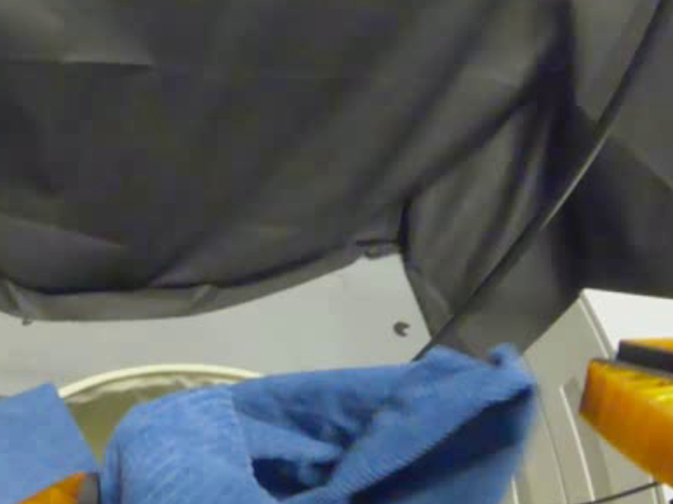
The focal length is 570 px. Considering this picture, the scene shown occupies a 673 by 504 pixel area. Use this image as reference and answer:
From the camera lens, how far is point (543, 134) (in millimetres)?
1071

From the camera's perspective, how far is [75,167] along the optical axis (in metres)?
0.773

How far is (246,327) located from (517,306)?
646 mm

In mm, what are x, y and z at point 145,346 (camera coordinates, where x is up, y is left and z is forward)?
(-229, 383, 1087)

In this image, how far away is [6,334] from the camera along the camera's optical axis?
96.2 cm

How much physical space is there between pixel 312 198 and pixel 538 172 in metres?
0.496

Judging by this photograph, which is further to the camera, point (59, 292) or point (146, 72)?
point (59, 292)

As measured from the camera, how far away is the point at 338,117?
0.889 m

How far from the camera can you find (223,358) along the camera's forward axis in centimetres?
114.6

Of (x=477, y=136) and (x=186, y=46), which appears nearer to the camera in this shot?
(x=186, y=46)

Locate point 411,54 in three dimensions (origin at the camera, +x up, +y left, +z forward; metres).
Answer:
(0.338, -0.137, 0.827)

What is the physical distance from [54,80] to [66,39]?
7.4 centimetres

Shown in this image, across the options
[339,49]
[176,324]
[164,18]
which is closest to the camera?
[164,18]

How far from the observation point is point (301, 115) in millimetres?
851

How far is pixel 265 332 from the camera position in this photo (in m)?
1.229

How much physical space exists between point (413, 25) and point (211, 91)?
332mm

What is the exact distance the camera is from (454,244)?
121.9 cm
